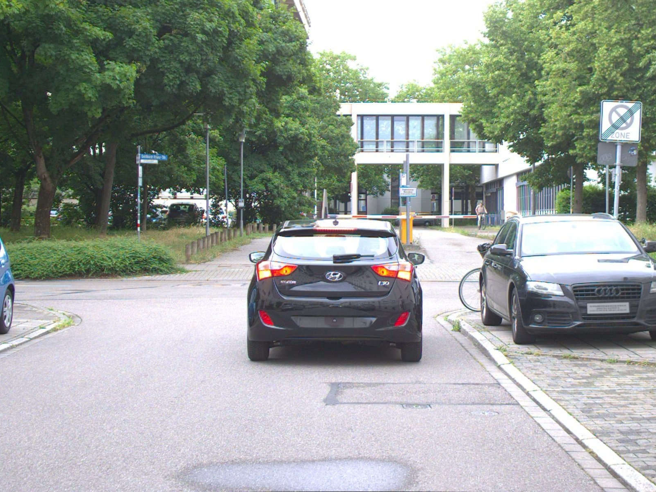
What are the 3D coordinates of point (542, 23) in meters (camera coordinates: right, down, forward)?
(9.13, -9.39, 59.59)

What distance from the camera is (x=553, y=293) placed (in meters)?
15.1

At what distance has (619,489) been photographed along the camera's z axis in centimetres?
785

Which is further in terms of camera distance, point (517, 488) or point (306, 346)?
point (306, 346)

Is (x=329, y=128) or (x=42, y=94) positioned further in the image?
(x=329, y=128)

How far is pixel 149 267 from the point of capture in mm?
34353

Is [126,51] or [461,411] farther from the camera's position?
[126,51]

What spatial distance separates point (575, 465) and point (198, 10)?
31.0m

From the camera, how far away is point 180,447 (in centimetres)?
916

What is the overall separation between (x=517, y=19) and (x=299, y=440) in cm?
5049

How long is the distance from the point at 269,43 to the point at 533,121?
659 inches

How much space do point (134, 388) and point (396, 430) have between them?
10.7 feet

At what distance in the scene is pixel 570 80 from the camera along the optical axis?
52.5 metres

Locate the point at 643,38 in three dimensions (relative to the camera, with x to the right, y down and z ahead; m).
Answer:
(11.68, -7.61, 51.77)

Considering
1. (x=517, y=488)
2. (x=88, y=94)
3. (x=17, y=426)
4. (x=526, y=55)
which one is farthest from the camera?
(x=526, y=55)

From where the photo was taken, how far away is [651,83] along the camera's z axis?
5133 cm

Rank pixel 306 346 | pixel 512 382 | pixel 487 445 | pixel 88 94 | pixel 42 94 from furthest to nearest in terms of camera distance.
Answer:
pixel 42 94 > pixel 88 94 > pixel 306 346 > pixel 512 382 > pixel 487 445

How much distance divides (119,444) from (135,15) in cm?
2933

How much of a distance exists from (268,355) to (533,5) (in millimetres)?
48802

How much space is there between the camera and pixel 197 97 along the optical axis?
1772 inches

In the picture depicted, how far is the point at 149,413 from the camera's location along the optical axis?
1077 centimetres

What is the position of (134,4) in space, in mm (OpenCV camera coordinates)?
(-5388, -6658, 39089)

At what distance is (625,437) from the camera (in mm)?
9533
